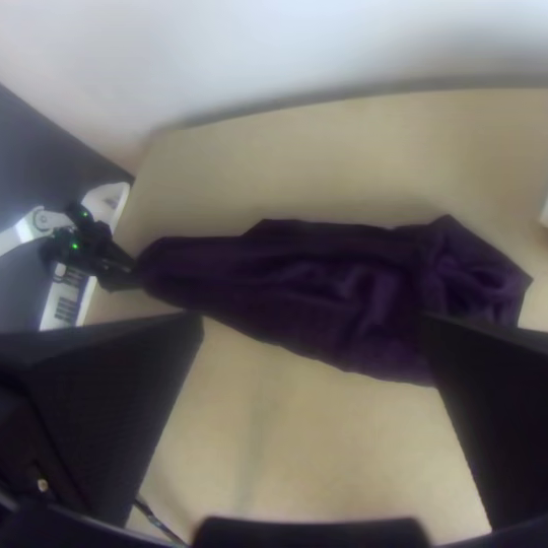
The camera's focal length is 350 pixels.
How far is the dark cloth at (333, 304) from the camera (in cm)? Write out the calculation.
Real size ≈ 16.9 cm
Endpoints: (332, 225), (335, 366)
Size in pixels = √((335 - 332)² + (366 - 225)²) = 141 px
Distance from the camera = focal length × real size / size in pixels = 350 × 16.9 / 141 = 42.0 cm
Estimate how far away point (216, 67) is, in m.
0.715
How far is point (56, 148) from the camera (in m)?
1.300
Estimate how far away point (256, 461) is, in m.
0.365
